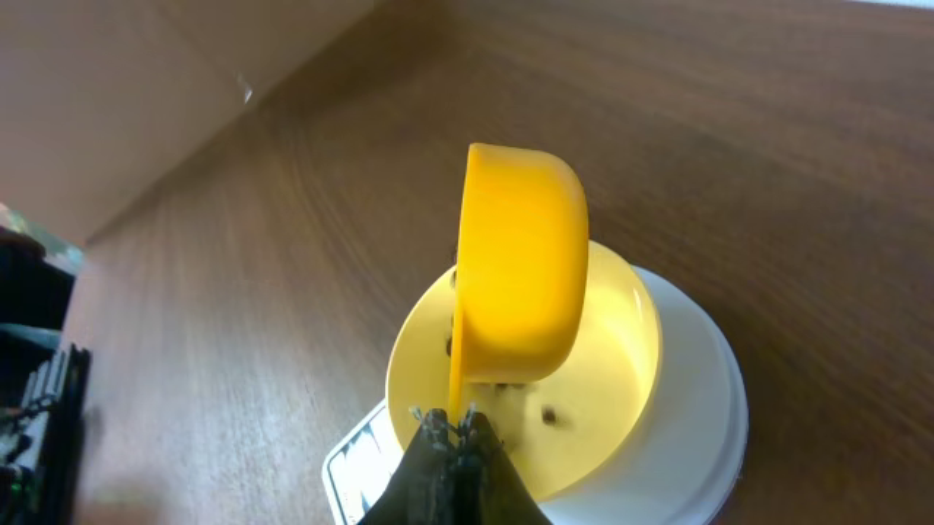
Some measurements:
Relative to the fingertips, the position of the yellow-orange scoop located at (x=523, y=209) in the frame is higher.
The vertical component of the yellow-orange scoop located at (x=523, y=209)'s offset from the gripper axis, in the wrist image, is 3.8 centimeters up.
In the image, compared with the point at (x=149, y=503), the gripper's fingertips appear higher.
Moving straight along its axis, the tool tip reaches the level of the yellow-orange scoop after 2.8 centimeters.
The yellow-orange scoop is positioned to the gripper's right.
